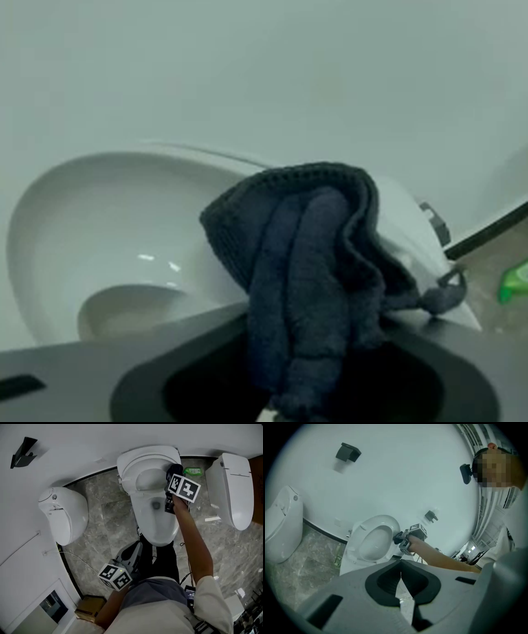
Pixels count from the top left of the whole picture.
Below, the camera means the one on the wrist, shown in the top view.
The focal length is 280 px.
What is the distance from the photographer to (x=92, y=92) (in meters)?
0.374

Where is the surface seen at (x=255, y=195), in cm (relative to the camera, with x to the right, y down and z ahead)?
(-0.3, -0.6, 10.7)

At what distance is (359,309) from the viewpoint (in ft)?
0.290

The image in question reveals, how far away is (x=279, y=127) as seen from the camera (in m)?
0.431

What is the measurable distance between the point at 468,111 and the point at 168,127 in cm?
54.2

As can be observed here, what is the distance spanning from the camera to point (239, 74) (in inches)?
14.61

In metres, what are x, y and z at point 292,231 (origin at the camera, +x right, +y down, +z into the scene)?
(0.010, 0.008, 0.100)

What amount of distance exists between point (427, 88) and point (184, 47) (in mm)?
397

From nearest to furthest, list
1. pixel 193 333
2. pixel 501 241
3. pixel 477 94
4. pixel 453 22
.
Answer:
pixel 193 333
pixel 453 22
pixel 477 94
pixel 501 241

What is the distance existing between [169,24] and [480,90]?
0.542 metres

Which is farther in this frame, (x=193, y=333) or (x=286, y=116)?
(x=286, y=116)

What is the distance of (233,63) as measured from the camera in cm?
35.9

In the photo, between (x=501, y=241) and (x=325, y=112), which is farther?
(x=501, y=241)

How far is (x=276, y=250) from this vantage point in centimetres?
9.8

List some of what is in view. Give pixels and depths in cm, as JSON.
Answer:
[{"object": "dark blue cloth", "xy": [301, 269], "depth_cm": 9.3}]

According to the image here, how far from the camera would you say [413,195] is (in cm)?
54.5

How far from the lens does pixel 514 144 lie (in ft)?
1.526

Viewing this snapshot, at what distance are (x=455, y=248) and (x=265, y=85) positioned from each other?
0.690m
